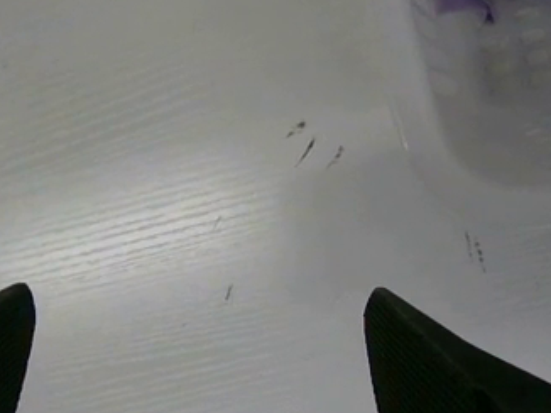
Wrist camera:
Distance from the jaw tips to the white perforated basket at pixel x=546, y=87 along the approach axis?

~145 millimeters

How much do the fingers need to go left or right to get in line with the white perforated basket at pixel x=546, y=87?

144 millimeters right

